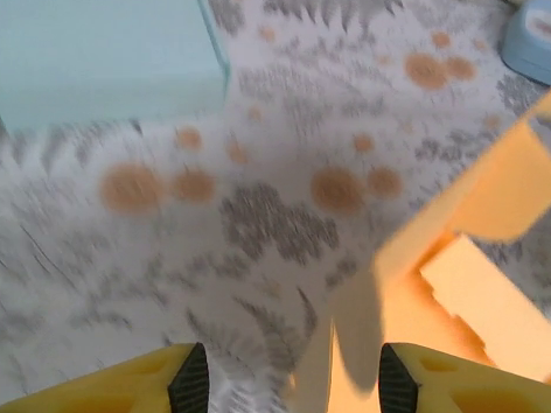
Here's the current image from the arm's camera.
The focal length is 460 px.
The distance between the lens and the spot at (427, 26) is 45.9 cm.
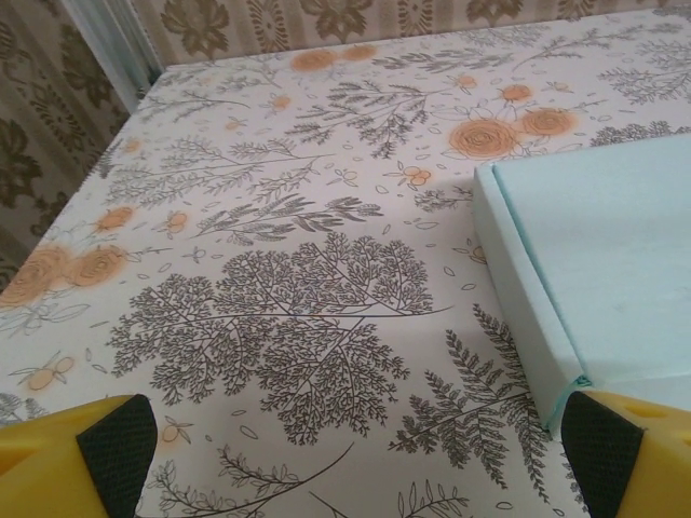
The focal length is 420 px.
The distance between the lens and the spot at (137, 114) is 34.9 cm.
